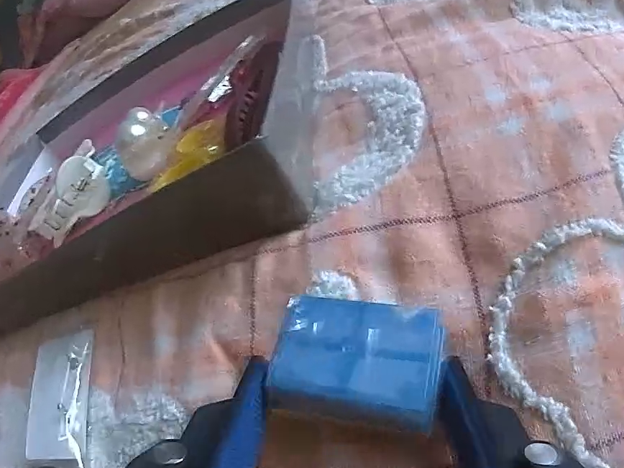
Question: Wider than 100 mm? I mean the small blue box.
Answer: No

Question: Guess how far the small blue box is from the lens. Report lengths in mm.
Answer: 107

